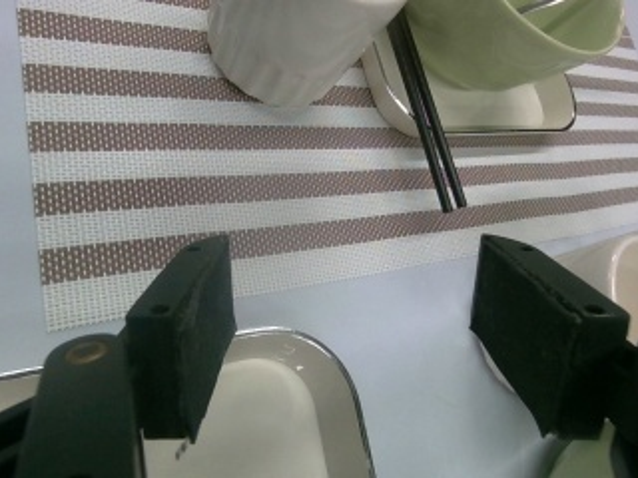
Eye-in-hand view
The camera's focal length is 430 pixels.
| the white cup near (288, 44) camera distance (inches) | 5.9 |
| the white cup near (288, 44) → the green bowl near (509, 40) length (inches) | 4.0 |
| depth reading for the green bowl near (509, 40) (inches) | 7.3 |
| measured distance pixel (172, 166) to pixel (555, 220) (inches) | 8.7 |
